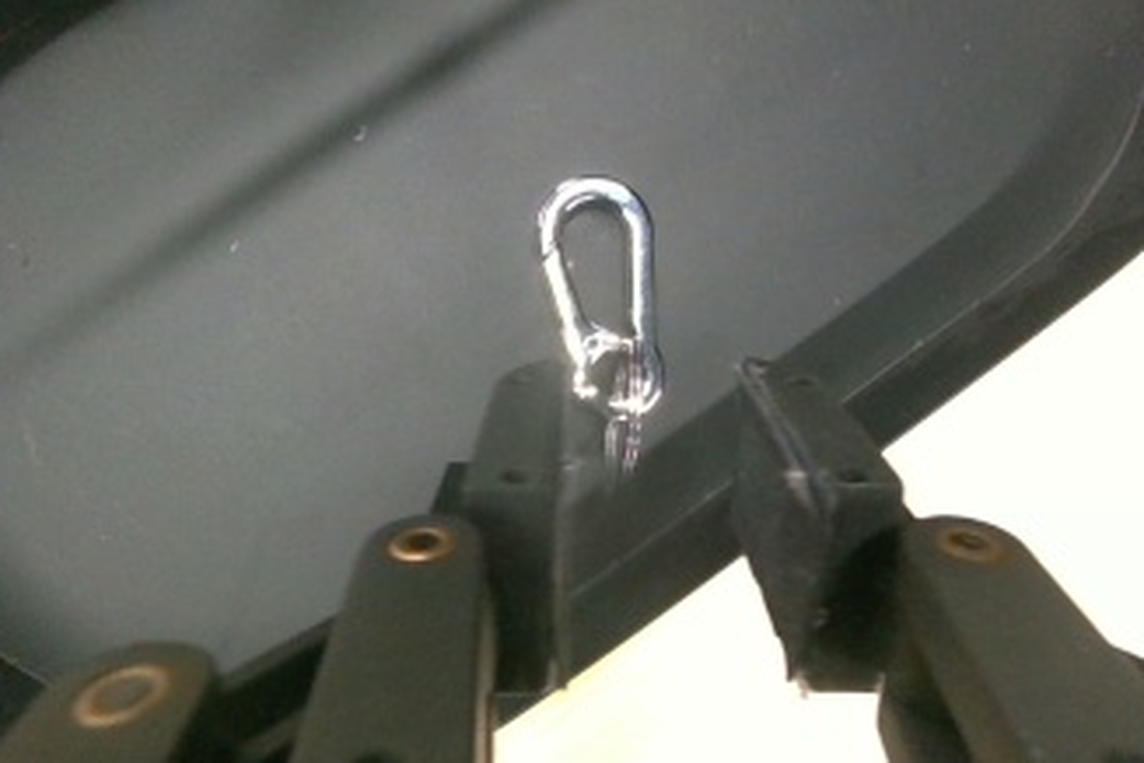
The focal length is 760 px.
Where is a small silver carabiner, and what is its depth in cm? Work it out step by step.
Position in the image: (589, 337)
Opposite edges: (591, 181), (609, 412)
Span in pixels = √((609 − 591)² + (412 − 181)²) = 232 px
Physical span ≈ 4.7 cm
Depth = focal length × physical span ÷ span in pixels = 760 × 4.7 ÷ 232 = 15.4 cm
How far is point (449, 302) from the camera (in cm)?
15.2
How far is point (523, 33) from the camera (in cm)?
15.4
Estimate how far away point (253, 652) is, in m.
0.147
